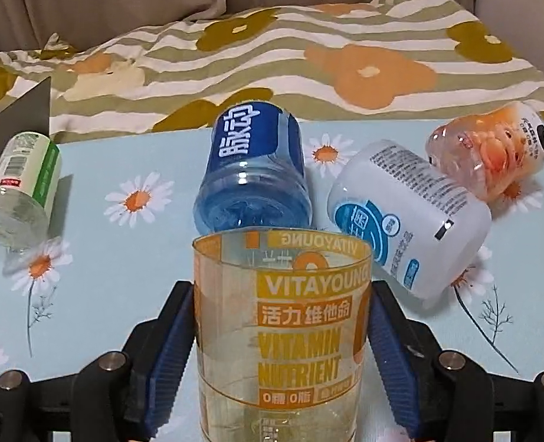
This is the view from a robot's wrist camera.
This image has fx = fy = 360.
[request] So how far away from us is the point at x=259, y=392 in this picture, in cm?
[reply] 9.5 cm from the camera.
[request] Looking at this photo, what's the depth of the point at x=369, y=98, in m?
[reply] 0.665 m from the camera.
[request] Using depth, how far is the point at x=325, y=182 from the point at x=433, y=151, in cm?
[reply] Straight line: 8.1 cm.
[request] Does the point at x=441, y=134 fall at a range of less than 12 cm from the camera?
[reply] Nope.
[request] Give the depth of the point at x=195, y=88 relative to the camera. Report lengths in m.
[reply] 0.797 m or so.
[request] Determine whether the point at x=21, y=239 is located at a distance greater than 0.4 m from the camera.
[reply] Nope.
